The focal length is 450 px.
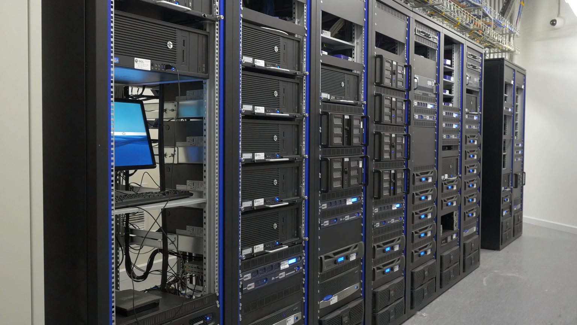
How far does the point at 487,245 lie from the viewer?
5801 mm

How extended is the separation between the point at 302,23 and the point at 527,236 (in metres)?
5.67

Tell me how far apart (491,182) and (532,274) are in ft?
4.53

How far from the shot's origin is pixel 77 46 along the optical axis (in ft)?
4.61

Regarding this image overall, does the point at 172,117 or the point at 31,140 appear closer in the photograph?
the point at 31,140

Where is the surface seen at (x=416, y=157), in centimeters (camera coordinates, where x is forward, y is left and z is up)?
(358, -102, 4)

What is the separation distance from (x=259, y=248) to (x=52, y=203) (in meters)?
0.93

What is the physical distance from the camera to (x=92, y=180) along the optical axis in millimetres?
1404

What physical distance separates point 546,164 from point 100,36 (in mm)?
7534

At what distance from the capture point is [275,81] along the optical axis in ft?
7.24

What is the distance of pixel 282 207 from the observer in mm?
2314

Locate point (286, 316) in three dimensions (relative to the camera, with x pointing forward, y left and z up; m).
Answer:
(2.32, 0.01, -0.79)

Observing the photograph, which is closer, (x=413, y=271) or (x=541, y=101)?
(x=413, y=271)

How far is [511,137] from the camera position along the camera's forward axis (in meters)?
5.96

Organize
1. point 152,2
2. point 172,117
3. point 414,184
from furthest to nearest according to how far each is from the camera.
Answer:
point 414,184 → point 172,117 → point 152,2

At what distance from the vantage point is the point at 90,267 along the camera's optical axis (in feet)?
4.67

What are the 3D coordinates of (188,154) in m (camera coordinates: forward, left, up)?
(2.07, 0.46, 0.04)

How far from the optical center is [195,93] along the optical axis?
2.04m

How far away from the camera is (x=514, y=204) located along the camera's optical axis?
6184mm

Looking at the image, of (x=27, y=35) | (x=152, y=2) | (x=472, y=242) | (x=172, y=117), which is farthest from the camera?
(x=472, y=242)

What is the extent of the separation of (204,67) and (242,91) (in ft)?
0.79

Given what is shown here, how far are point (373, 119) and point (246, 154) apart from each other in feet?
4.14

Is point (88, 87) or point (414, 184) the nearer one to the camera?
point (88, 87)
